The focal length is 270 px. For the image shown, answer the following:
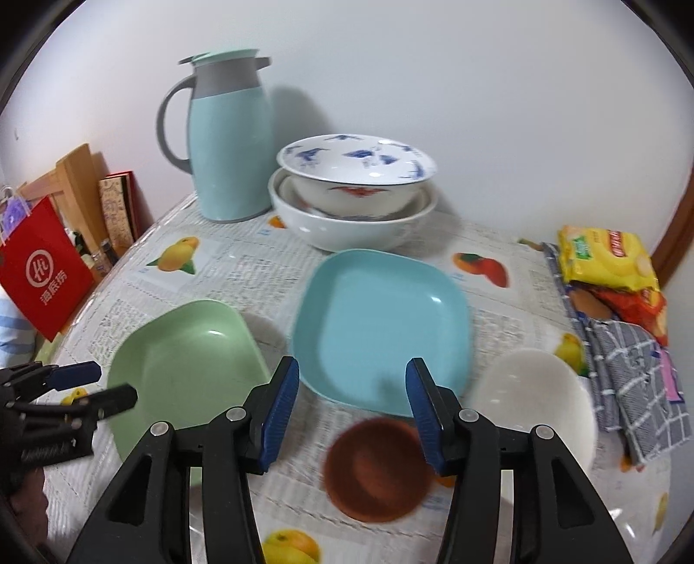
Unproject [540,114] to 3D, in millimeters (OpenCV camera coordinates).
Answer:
(270, -261, 245)

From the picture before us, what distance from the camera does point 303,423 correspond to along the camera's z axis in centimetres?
18.0

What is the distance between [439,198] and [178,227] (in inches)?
15.83

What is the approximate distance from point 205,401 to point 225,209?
255mm

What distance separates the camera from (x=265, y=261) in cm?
28.5

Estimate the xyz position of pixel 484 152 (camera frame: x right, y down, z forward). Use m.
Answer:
(0.195, -0.211, 0.320)

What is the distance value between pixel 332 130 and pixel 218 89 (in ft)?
0.618

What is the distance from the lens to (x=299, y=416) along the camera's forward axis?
18.3 cm

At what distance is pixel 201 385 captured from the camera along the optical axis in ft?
0.592

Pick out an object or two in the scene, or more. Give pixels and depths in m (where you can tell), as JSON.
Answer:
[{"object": "checked cloth", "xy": [633, 378]}, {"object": "light blue thermos jug", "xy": [228, 143], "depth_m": 0.259}, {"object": "red bag", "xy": [41, 273]}, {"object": "blue plate", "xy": [382, 326], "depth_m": 0.229}, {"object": "small brown bowl", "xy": [378, 469], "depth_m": 0.140}, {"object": "white bowl", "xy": [538, 404], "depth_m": 0.171}]

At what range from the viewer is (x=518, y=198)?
352 mm

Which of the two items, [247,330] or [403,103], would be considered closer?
[247,330]

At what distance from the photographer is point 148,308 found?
0.227m

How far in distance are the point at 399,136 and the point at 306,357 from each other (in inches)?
12.92

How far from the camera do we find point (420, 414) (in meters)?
0.089

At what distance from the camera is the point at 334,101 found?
0.315m

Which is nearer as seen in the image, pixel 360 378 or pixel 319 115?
pixel 360 378

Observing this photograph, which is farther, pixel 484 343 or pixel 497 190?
pixel 497 190
